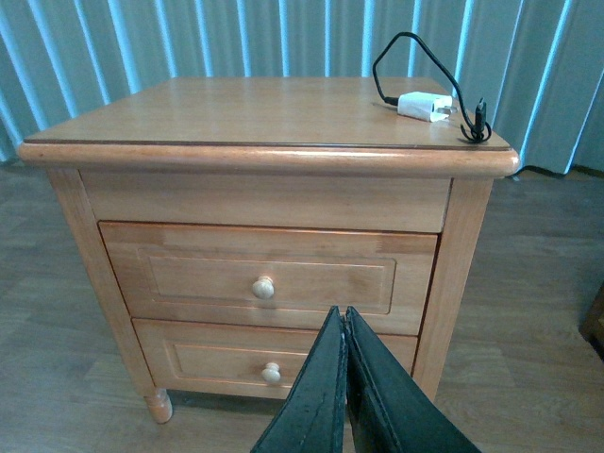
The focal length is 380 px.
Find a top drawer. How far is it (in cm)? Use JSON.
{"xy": [259, 200], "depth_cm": 37.6}
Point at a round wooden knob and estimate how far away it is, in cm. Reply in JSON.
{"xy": [262, 288], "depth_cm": 41.7}
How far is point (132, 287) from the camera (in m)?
0.458
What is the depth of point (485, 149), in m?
0.326
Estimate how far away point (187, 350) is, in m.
0.511
